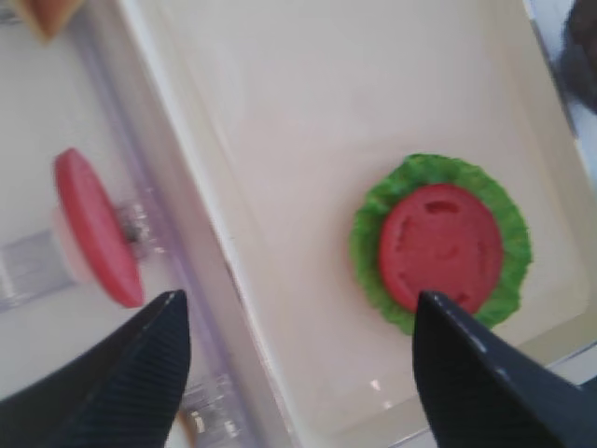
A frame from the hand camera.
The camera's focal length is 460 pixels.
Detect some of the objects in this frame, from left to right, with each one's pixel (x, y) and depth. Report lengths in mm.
- clear plastic container: [61, 95]; 261 mm
- red toy tomato slice: [90, 213]; 191 mm
- white tray: [284, 115]; 291 mm
- green toy lettuce: [416, 171]; 286 mm
- red toy tomato slice: [440, 237]; 275 mm

